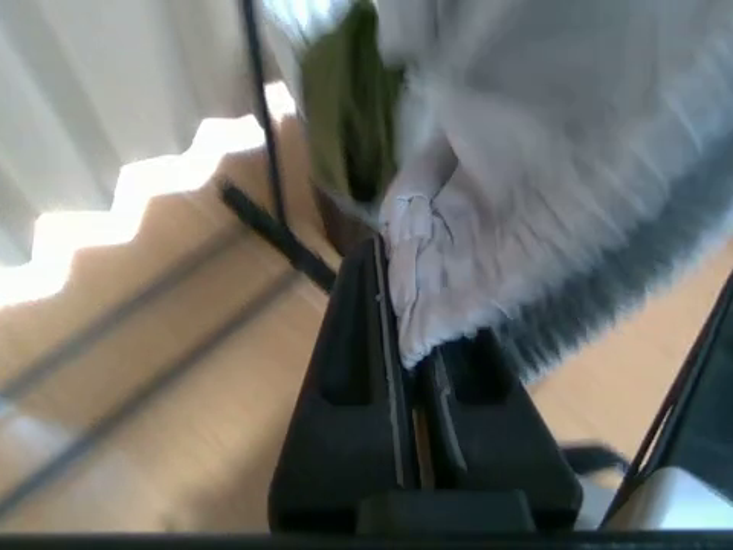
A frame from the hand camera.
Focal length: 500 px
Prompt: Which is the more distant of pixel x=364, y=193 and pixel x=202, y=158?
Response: pixel x=202, y=158

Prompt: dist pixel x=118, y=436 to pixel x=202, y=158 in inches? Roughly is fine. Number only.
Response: 23

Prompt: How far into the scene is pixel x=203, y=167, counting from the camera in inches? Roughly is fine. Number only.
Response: 42

